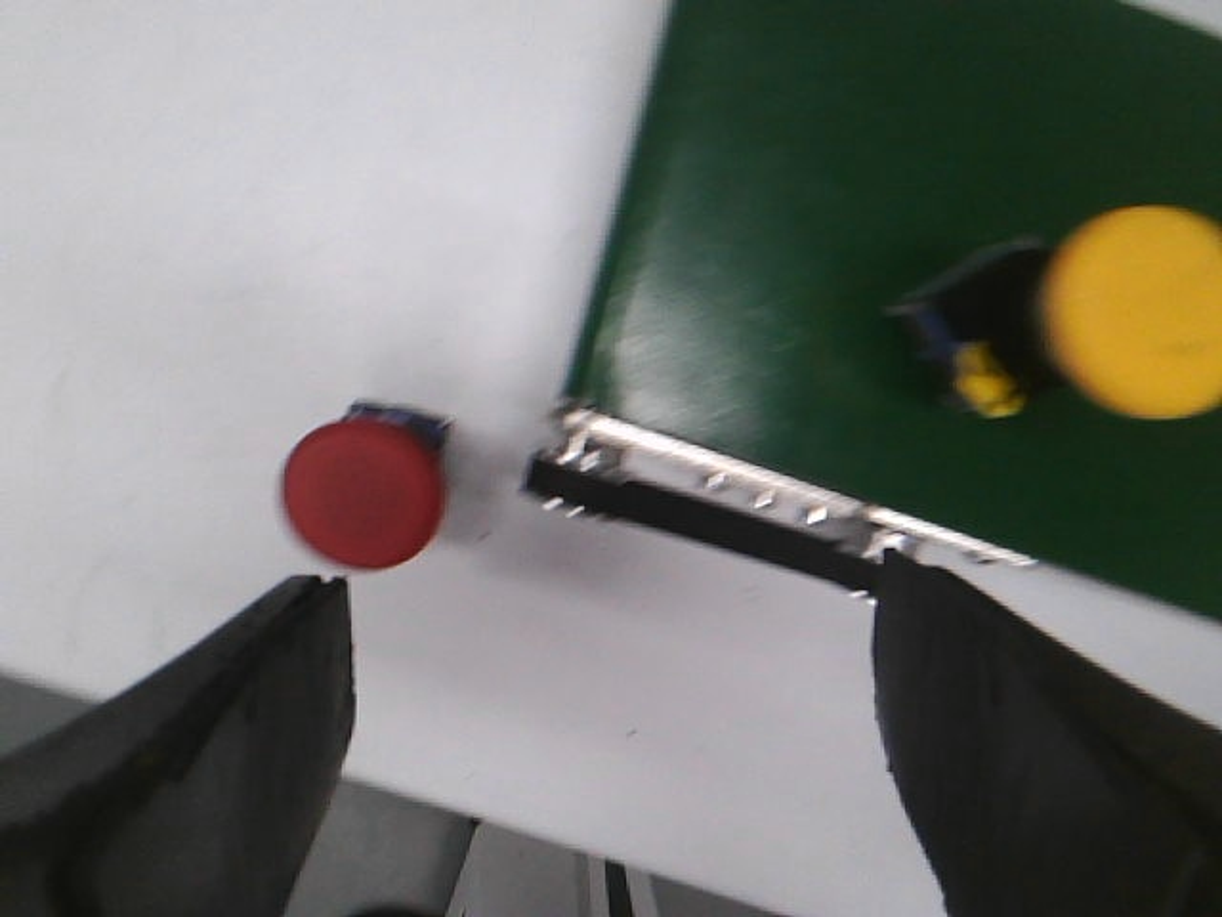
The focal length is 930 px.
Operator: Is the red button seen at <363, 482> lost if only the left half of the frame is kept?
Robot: no
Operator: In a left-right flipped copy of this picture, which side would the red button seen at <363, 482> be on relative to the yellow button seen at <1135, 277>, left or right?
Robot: right
